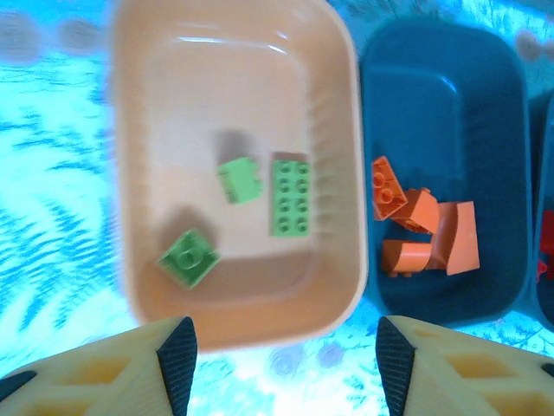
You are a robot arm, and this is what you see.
Work out how far the rounded orange plastic tray at pixel (129, 174) is from the camera's viewpoint.
[A] 5.9 in
[B] 9.7 in
[C] 16.0 in
Answer:
B
Which of these is closer to the viewer: the spot at (521, 370) or the spot at (56, 249)?
[A] the spot at (521, 370)
[B] the spot at (56, 249)
Answer:
A
Distance of the spot at (387, 233) from the lens?
[A] 12.5 in
[B] 3.0 in
[C] 1.5 in
[D] 6.1 in
Answer:
A
How far off is the spot at (479, 262) from whoever took this picture?
[A] 1.2 in
[B] 12.3 in
[C] 5.7 in
[D] 2.6 in
Answer:
B
Based on this photo, what's the distance between the rounded orange plastic tray at pixel (129, 174) and the spot at (387, 233)?
[A] 17.7 in
[B] 9.0 in
[C] 12.6 in
[D] 6.4 in
Answer:
B
between the spot at (170, 356) and the spot at (355, 194) which is further from camera
[A] the spot at (170, 356)
[B] the spot at (355, 194)
Answer:
B
From the camera, how far is the spot at (216, 62)?
[A] 2.1 in
[B] 6.2 in
[C] 10.7 in
[D] 3.6 in
Answer:
C
